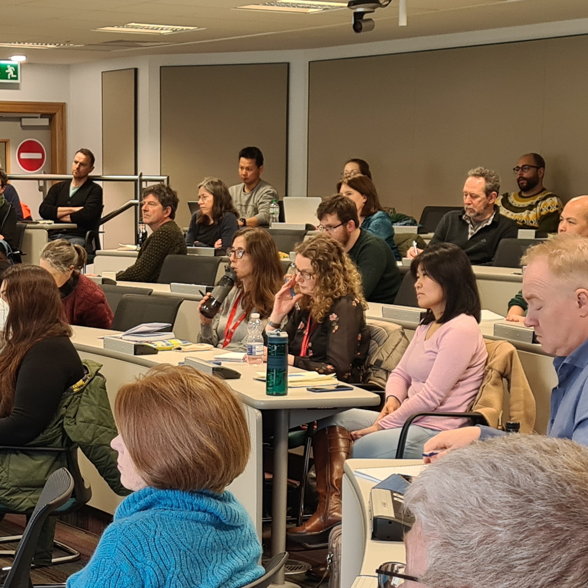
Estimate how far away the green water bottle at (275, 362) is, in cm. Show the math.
Endpoints: (276, 330), (276, 395)
Actual size: about 24.4 cm
Apparent size = 395 - 330 = 65 px
Focal length: about 1240 px
Depth = focal length * actual size / apparent size = 1240 * 24.4 / 65 = 465.5 cm
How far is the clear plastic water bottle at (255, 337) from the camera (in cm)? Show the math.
Endpoints: (255, 310), (250, 364)
Actual size: about 24.8 cm
Apparent size = sqrt((255 - 250)^2 + (364 - 310)^2) = 54 px
Depth = focal length * actual size / apparent size = 1240 * 24.8 / 54 = 569.5 cm
